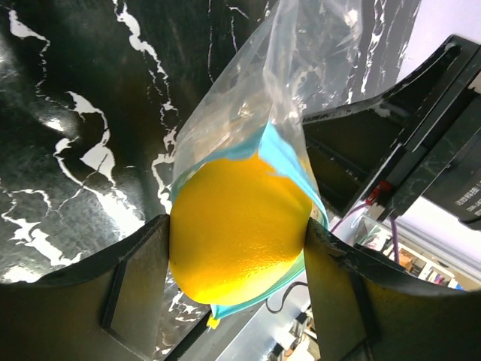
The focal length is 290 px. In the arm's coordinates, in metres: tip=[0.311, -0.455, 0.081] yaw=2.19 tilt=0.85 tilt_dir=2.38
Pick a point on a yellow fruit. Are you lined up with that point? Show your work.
Yellow fruit: at (239, 217)
Going straight down, the gripper lands at: (237, 221)
Offset right in the picture ~ -0.011 m
Offset up in the picture ~ 0.020 m
Picture right, in the arm's axes = (cos(yaw), sin(yaw)) = (cos(2.19), sin(2.19)) = (-0.580, 0.814)
Picture up, in the arm's axes = (-sin(yaw), cos(yaw)) = (-0.814, -0.580)
Move = offset right * picture right + offset up * picture up = -0.011 * (-0.580, 0.814) + 0.020 * (-0.814, -0.580) = (-0.010, -0.021) m
Goal = tip + move = (0.311, -0.455) + (-0.010, -0.021) = (0.301, -0.476) m
Distance to move = sqrt((-0.010)**2 + (-0.021)**2) = 0.023 m
Lined up (within 0.02 m)? 0.023 >= 0.02, so no
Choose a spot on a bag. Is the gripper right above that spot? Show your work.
Bag: at (289, 71)
Going straight down, the gripper lands at: (237, 221)
Offset right in the picture ~ 0.117 m
Offset up in the picture ~ 0.030 m
Picture right, in the arm's axes = (cos(yaw), sin(yaw)) = (cos(2.19), sin(2.19)) = (-0.580, 0.814)
Picture up, in the arm's axes = (-sin(yaw), cos(yaw)) = (-0.814, -0.580)
Move = offset right * picture right + offset up * picture up = 0.117 * (-0.580, 0.814) + 0.030 * (-0.814, -0.580) = (-0.092, 0.078) m
Goal = tip + move = (0.311, -0.455) + (-0.092, 0.078) = (0.219, -0.377) m
Distance to move = sqrt((-0.092)**2 + 0.078**2) = 0.121 m
Lined up (within 0.02 m)? 0.121 >= 0.02, so no
